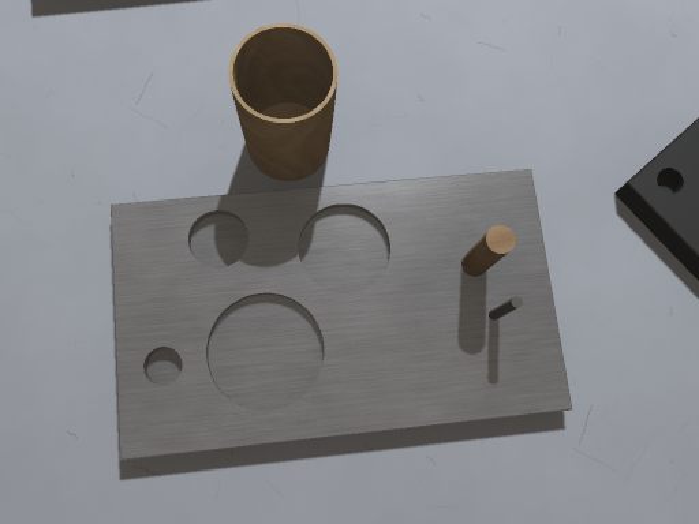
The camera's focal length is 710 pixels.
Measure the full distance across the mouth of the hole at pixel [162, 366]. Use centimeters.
1.6 centimeters

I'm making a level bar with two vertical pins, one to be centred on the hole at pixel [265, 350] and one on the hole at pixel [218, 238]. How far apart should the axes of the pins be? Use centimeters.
5.3 centimeters

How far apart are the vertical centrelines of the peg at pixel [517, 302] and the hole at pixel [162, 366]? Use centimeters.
14.3 centimeters

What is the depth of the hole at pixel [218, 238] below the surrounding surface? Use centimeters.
0.7 centimeters

